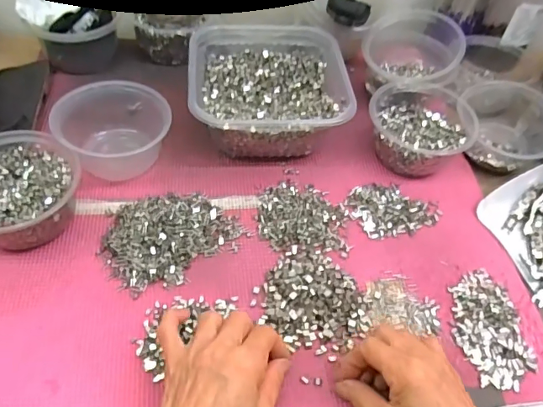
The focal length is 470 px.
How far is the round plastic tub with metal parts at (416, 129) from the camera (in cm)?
53.9
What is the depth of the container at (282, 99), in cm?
55.1
